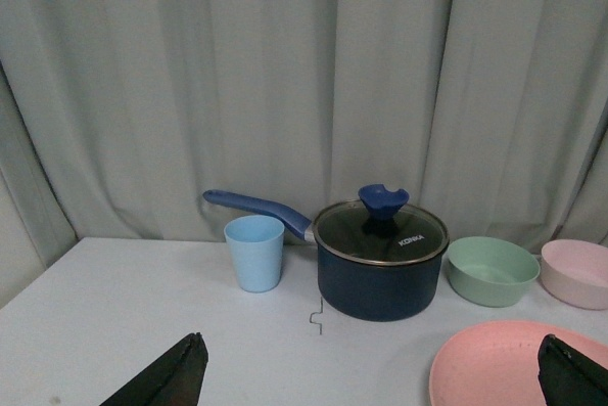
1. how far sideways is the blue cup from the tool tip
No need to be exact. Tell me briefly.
Roughly 10 cm left for the blue cup.
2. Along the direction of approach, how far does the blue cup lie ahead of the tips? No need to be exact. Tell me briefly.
That'd be 36 cm.
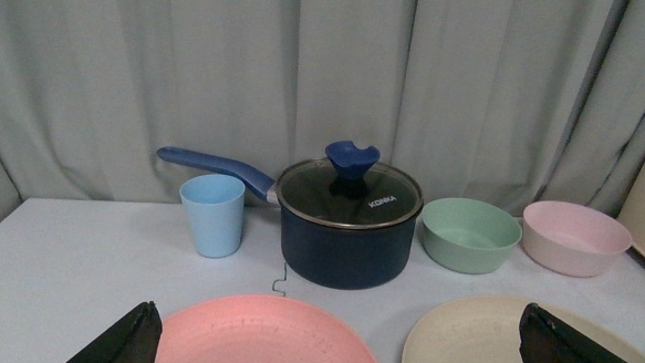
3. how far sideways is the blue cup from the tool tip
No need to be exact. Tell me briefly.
Roughly 9 cm left for the blue cup.
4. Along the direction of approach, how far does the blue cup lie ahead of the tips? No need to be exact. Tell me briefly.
That'd be 37 cm.
